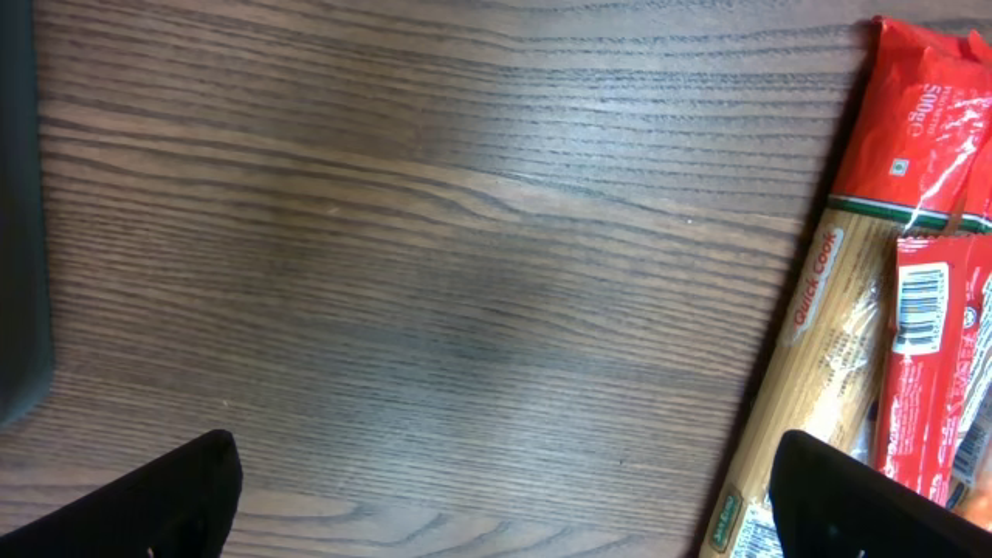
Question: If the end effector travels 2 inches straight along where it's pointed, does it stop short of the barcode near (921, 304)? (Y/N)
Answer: Y

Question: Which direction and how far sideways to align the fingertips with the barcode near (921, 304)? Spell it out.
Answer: six inches right

